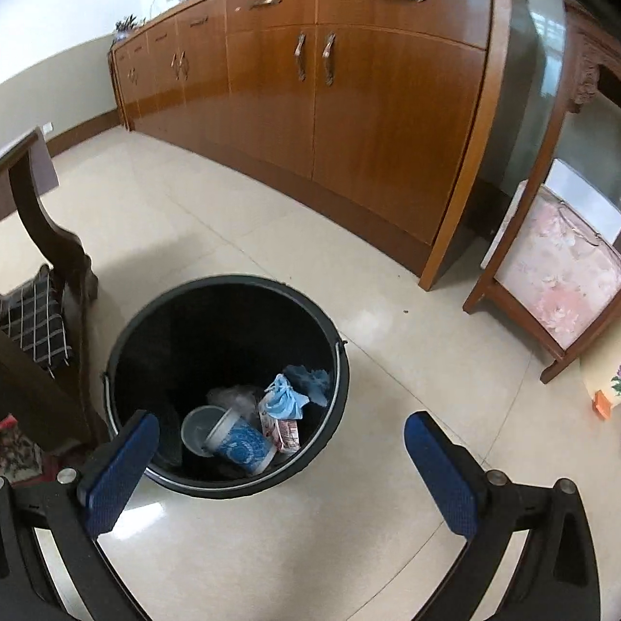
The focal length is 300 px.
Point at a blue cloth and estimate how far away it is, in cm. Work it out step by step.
Location: (281, 400)
Edges: (273, 417), (294, 390)
Size in pixels = √((294 - 273)² + (417 - 390)²) = 34 px
Real size ≈ 4.9 cm
Distance = focal length × real size / size in pixels = 300 × 4.9 / 34 = 43.2 cm
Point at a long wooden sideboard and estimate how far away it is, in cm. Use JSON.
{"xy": [359, 105], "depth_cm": 48.2}
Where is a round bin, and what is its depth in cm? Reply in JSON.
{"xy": [217, 331], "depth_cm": 39.2}
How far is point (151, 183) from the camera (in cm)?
101.1
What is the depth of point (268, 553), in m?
0.348
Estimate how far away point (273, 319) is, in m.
0.358
